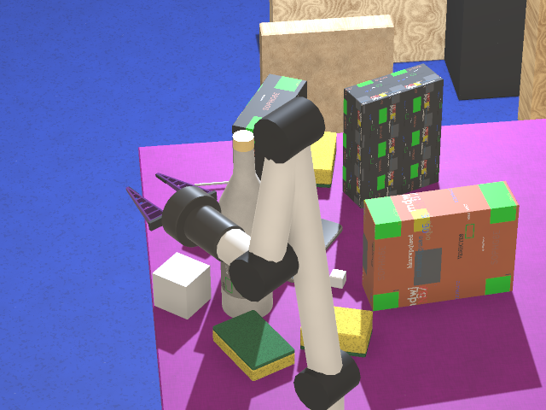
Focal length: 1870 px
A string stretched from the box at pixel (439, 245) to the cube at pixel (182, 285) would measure 38 cm.
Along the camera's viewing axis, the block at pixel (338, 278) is 281 cm out.
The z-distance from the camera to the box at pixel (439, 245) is 273 cm.
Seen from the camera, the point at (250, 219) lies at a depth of 266 cm.
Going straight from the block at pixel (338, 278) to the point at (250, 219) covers 22 cm.
